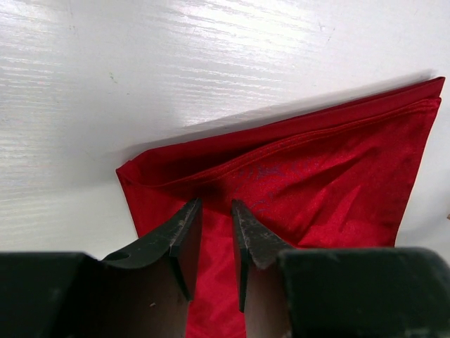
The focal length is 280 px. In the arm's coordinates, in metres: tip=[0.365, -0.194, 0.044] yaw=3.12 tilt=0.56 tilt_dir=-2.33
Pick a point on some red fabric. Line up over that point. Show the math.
Red fabric: at (325, 176)
Spot straight below the gripper: (201, 181)
Offset right in the image ≈ 0.100 m
Offset up in the image ≈ -0.020 m
Image right, in the arm's axes = (cos(yaw), sin(yaw)) = (cos(3.12), sin(3.12)) = (-1.000, 0.022)
Image up, in the arm's axes = (-sin(yaw), cos(yaw)) = (-0.022, -1.000)
Move = offset right · image right + offset up · image up = 0.100 · (-1.000, 0.022) + (-0.020) · (-0.022, -1.000) = (-0.100, 0.022) m
Target = tip + move = (0.365, -0.194) + (-0.100, 0.022) = (0.265, -0.172) m
Distance to move = √((-0.100)² + 0.022²) = 0.102 m
Lined up already (within 0.02 m)? 0.102 ≥ 0.02, so no
